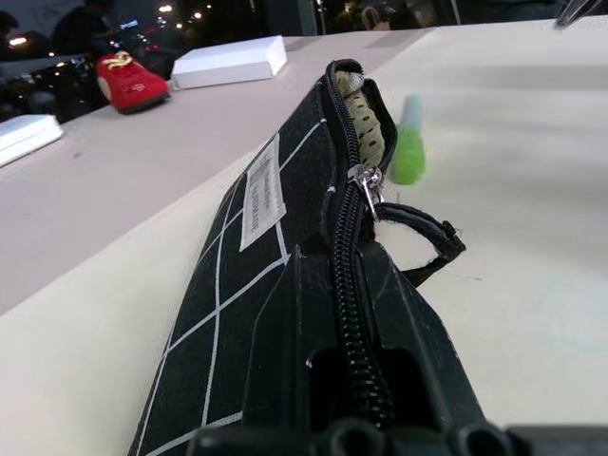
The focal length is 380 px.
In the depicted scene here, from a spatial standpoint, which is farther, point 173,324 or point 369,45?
point 369,45

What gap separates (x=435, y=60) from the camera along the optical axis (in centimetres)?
49.2

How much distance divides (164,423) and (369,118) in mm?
137

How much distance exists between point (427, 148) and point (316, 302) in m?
0.252

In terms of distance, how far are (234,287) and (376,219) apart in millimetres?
76

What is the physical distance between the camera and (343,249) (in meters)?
0.082

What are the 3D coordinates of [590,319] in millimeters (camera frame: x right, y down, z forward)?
(116, 39, 152)

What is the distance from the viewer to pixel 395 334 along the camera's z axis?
0.064 m

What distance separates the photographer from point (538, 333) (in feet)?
0.497

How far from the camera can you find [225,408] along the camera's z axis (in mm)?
113

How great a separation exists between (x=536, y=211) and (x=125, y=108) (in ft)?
1.865

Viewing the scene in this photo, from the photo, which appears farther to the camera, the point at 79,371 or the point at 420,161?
the point at 420,161

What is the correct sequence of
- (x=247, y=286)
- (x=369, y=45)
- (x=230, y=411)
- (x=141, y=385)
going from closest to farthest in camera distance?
(x=230, y=411) < (x=247, y=286) < (x=141, y=385) < (x=369, y=45)

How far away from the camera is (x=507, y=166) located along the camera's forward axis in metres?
0.253

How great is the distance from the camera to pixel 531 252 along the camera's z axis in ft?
0.614

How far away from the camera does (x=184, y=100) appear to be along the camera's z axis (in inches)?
22.96

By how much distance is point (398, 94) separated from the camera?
1.327 feet

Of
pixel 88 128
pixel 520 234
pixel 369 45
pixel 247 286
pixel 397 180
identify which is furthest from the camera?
pixel 369 45

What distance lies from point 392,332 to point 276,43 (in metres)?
0.628

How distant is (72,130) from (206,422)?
1.949ft

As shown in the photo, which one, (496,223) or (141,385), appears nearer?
(141,385)

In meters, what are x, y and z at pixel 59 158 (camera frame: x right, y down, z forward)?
(-0.317, -0.087, 0.478)

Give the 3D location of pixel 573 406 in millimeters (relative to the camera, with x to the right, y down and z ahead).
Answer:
(91, 62, 127)
